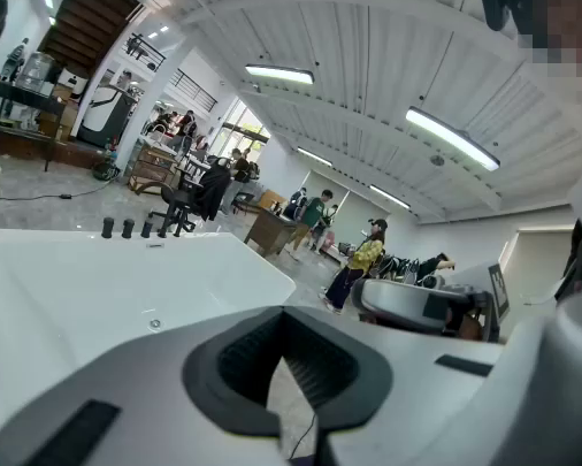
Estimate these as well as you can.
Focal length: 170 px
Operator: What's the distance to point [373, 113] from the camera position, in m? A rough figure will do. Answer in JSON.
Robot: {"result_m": 2.12}
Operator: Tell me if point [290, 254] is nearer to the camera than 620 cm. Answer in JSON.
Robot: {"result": true}
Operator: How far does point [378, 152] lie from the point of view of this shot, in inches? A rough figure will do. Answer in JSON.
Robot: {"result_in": 125}
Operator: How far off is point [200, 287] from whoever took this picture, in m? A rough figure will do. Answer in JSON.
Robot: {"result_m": 1.13}
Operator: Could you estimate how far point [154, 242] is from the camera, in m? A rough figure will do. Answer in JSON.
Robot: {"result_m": 0.72}
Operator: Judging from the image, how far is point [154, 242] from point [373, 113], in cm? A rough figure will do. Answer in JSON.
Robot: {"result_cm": 297}
